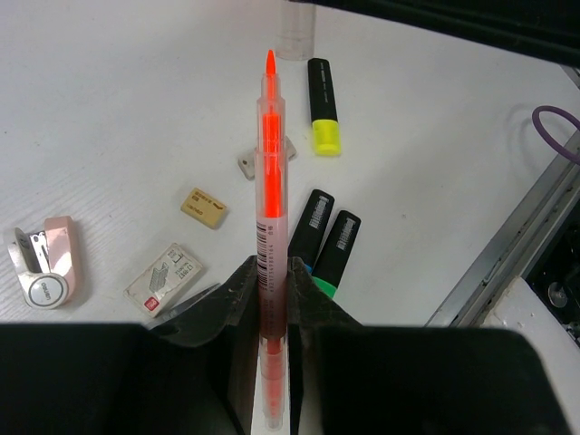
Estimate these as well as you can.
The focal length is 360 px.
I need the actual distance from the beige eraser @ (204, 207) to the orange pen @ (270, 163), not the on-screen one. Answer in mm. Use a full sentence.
The orange pen @ (270, 163) lies at a distance from the beige eraser @ (204, 207) of about 212 millimetres.
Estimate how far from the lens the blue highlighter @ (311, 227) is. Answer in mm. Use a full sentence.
The camera depth at the blue highlighter @ (311, 227) is 323 millimetres.
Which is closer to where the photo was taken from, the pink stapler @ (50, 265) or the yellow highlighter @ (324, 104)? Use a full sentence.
Looking at the pink stapler @ (50, 265) and the yellow highlighter @ (324, 104), the camera sits closer to the pink stapler.
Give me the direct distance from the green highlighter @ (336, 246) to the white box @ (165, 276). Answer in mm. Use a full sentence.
In the real scene, the green highlighter @ (336, 246) and the white box @ (165, 276) are separated by 151 millimetres, point to point.
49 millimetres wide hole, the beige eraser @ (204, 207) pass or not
yes
